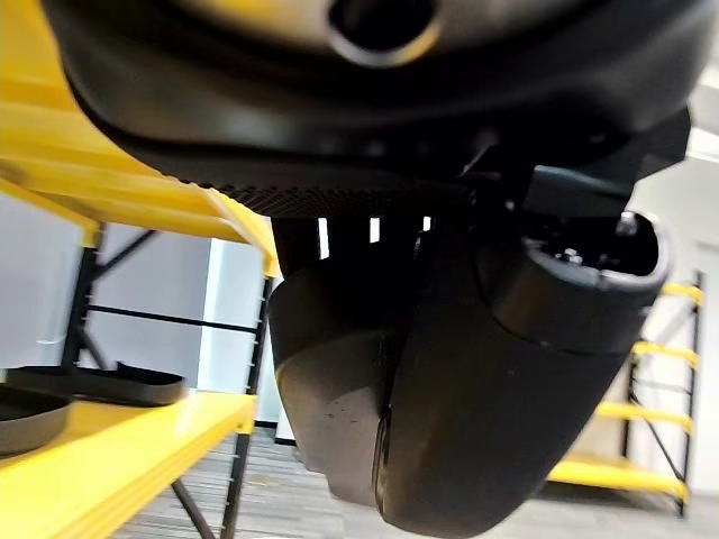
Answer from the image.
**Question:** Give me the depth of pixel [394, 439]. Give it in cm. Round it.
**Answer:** 9 cm

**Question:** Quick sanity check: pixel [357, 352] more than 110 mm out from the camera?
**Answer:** No

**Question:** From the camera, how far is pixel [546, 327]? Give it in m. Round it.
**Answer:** 0.06 m

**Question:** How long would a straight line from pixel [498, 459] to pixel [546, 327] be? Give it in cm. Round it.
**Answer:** 4 cm

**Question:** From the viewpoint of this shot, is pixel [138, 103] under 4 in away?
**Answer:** Yes

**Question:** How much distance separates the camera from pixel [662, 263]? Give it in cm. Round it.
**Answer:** 6 cm

